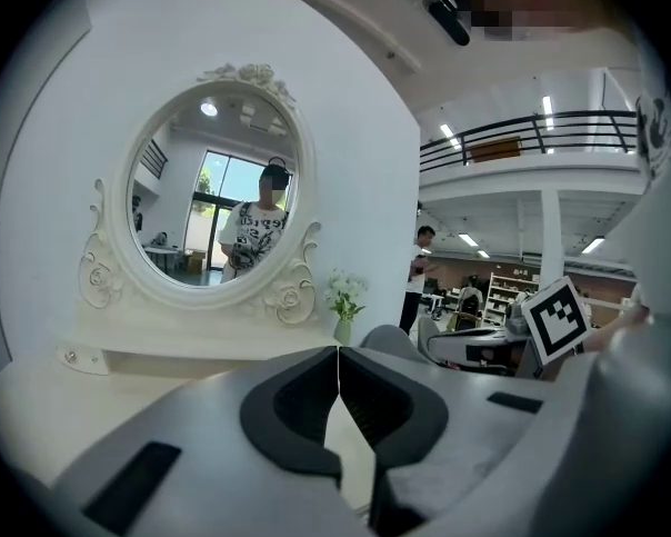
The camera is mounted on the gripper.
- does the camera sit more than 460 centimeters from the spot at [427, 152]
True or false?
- false
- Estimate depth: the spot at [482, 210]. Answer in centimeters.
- Looks like 241.2 centimeters.
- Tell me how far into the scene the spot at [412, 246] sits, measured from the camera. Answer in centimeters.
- Its depth is about 87.1 centimeters.
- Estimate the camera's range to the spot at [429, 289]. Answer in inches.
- It's roughly 204.4 inches from the lens.
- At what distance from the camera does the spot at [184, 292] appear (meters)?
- That's 0.317 meters.
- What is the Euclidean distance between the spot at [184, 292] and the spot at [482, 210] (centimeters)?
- It's about 388.8 centimeters.
